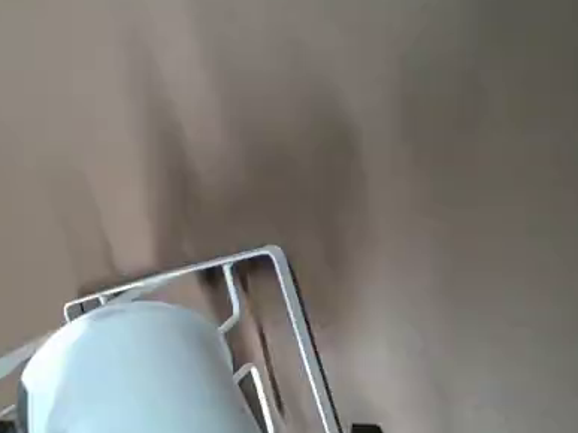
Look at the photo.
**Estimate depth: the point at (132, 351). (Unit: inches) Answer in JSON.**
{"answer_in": 6.2}

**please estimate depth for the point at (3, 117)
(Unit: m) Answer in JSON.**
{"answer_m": 0.320}

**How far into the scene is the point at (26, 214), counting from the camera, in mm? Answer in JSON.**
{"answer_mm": 325}

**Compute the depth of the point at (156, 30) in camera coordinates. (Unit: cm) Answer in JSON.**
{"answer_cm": 28.8}

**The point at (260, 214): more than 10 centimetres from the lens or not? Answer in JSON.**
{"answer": true}

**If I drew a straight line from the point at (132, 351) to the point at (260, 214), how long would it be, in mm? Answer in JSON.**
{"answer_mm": 137}

